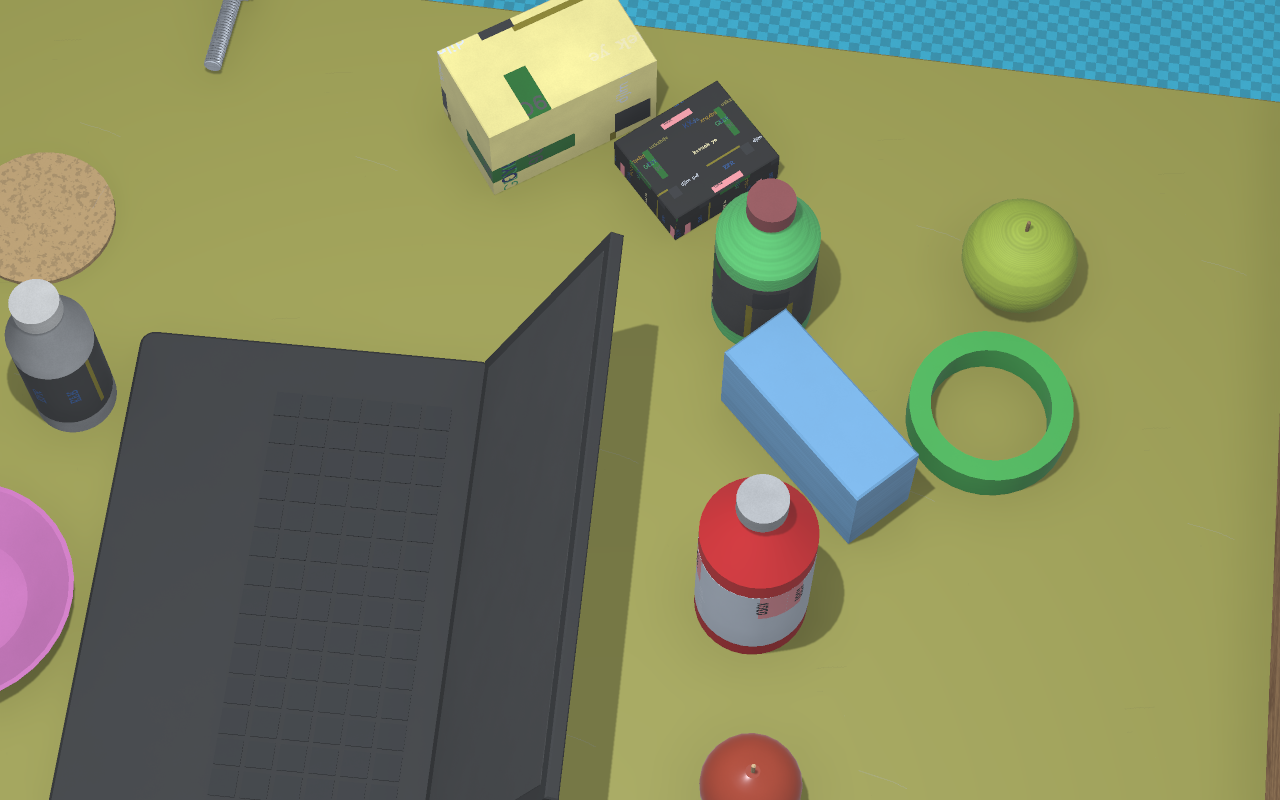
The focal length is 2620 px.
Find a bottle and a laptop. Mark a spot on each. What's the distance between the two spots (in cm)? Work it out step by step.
Bottle: at (755, 564), depth ≈ 148.1 cm
Laptop: at (345, 567), depth ≈ 160.1 cm
Offset in the image plane ≈ 24.6 cm
Depth offset = 160.1 − 148.1 = 12.0 cm
Straight-line distance = √(offset in the image plane² + depth offset²) = √(24.6² + 12.0²) = 27.4 cm
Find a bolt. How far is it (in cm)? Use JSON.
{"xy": [221, 34], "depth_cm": 175.4}
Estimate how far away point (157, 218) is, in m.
1.716
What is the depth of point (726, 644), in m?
1.586
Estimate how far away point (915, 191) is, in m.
1.728
